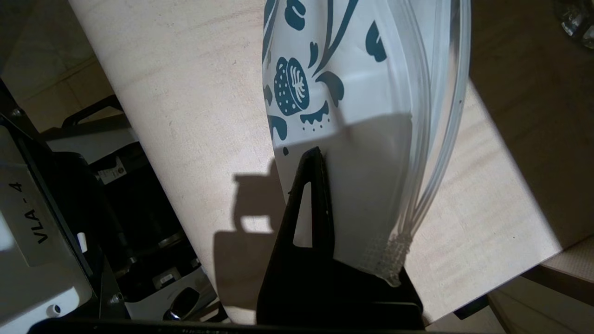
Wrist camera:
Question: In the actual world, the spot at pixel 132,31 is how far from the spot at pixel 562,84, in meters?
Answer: About 0.275m.

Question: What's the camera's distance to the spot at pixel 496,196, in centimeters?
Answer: About 18.6cm.

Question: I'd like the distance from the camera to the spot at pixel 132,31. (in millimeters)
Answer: About 187mm.

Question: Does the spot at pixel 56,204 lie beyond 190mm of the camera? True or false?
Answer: True.

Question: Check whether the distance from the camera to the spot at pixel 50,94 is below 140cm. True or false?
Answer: True.

